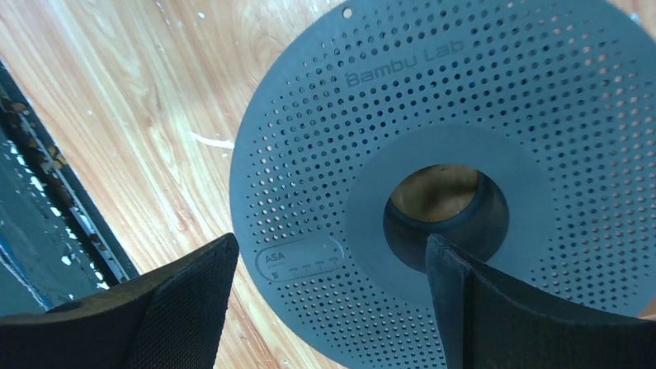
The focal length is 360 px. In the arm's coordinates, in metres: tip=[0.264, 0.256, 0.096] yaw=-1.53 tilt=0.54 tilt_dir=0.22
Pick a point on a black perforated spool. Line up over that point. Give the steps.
Black perforated spool: at (526, 90)
Going straight down, the gripper lands at: (337, 226)
Gap right in the image: about 0.074 m
Gap up in the image: about 0.061 m
Image right, in the arm's axes = (cos(yaw), sin(yaw)) = (cos(-1.53), sin(-1.53)) = (0.041, -0.999)
Image up, in the arm's axes = (-sin(yaw), cos(yaw)) = (0.999, 0.041)
Move = gap right * image right + gap up * image up = 0.074 * (0.041, -0.999) + 0.061 * (0.999, 0.041) = (0.064, -0.071) m
Target = tip + move = (0.264, 0.256) + (0.064, -0.071) = (0.328, 0.185) m
Distance to move = sqrt(0.064^2 + (-0.071)^2) = 0.096 m
Lined up to begin with (within 0.02 m)? 0.096 >= 0.02, so no
